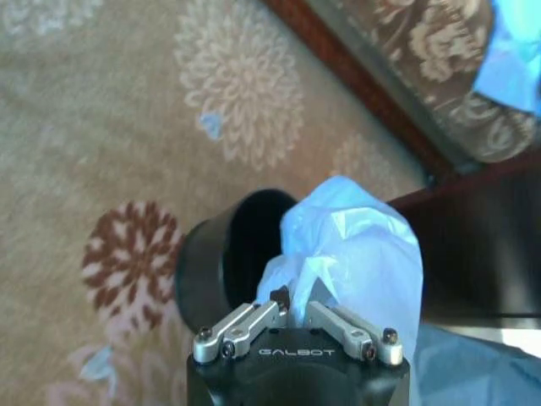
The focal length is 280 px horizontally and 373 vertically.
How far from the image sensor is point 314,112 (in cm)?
96.7

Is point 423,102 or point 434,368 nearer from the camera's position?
point 434,368

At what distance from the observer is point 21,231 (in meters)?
0.476

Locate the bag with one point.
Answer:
[355, 254]

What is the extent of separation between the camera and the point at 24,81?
0.513m

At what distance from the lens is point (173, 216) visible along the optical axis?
2.071ft

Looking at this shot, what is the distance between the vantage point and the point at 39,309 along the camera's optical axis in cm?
47.3

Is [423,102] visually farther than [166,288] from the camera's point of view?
Yes

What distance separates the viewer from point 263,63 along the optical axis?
86.9 centimetres

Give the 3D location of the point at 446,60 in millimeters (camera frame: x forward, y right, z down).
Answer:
(763, 482, -304)

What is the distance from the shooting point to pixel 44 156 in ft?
1.679

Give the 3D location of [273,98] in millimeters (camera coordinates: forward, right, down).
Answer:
(872, -3, -254)

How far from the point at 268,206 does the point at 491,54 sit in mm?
729

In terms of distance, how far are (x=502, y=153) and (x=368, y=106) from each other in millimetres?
485

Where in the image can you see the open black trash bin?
(225, 254)

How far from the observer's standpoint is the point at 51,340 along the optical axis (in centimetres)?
47.7

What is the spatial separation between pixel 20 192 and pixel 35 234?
0.061 metres

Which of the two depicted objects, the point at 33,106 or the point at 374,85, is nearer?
the point at 33,106

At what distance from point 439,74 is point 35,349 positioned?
105.0cm
